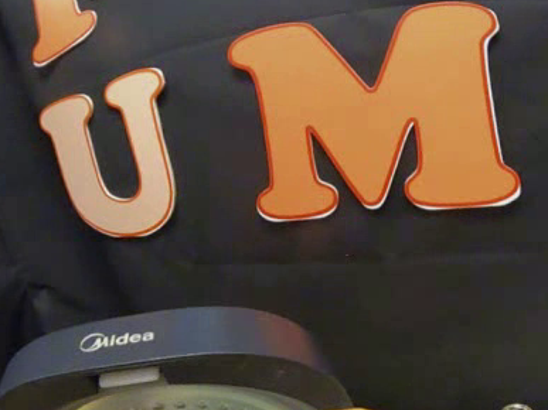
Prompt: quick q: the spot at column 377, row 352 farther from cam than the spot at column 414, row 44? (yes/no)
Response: yes

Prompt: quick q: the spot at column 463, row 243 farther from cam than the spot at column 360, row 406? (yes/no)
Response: no

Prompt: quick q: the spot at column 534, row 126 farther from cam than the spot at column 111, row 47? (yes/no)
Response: no

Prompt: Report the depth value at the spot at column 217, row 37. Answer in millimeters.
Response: 671

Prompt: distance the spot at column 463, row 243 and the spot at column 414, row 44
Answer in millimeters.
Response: 323

